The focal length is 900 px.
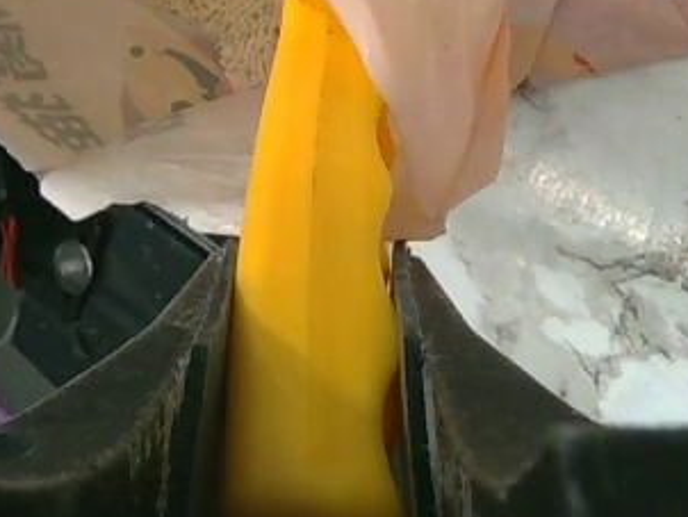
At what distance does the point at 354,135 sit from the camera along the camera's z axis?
0.139 metres

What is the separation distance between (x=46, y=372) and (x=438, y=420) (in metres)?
0.480

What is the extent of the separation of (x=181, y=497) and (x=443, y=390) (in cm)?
2.7

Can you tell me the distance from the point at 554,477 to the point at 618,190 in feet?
0.988

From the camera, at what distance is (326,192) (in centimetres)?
13.1

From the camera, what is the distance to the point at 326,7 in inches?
6.19

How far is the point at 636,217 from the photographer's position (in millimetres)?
323

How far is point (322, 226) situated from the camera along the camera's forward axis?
0.127 m

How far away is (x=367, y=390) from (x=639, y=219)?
23.4 centimetres

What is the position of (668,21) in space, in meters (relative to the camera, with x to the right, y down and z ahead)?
(0.108, -0.078, 0.288)

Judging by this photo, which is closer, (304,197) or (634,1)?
(304,197)

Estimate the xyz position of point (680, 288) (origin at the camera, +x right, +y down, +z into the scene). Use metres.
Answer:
(0.120, 0.010, 0.319)

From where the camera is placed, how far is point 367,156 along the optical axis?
0.138m

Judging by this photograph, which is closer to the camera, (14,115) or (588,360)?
(14,115)

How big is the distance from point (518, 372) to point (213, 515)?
0.123 ft

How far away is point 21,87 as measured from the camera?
0.236 m

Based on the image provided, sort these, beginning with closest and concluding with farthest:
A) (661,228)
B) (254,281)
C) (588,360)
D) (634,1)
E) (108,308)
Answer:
(254,281), (634,1), (661,228), (588,360), (108,308)

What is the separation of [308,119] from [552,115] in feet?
0.702

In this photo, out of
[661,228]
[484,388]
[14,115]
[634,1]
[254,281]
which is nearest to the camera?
[484,388]

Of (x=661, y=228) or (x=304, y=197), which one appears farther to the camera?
(x=661, y=228)

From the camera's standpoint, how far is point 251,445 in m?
0.110

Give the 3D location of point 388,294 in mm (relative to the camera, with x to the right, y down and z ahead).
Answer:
(6, 5, 128)

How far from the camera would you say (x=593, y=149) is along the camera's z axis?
1.072ft
